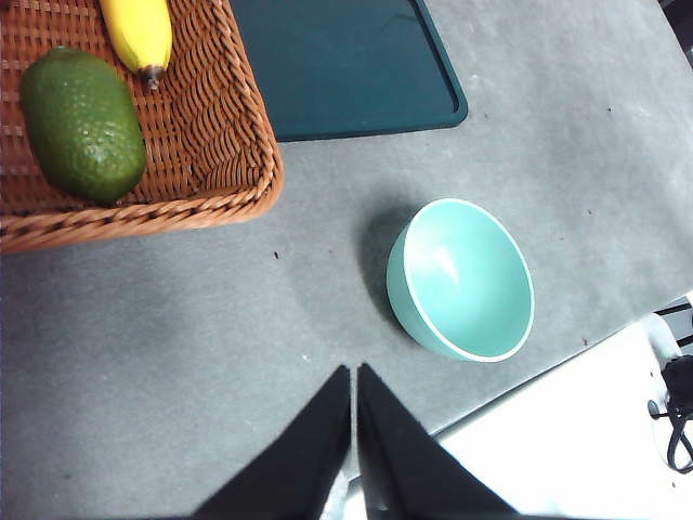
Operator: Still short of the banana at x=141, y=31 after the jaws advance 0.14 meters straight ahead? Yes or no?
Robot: Yes
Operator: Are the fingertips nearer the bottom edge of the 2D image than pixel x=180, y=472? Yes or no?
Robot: No.
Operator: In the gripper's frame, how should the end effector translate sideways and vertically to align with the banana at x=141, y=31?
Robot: To line the gripper up with the banana at x=141, y=31 in its own frame, it should move 0.126 meters to the left and 0.095 meters up.
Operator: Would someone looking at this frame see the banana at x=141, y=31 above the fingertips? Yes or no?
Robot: Yes.
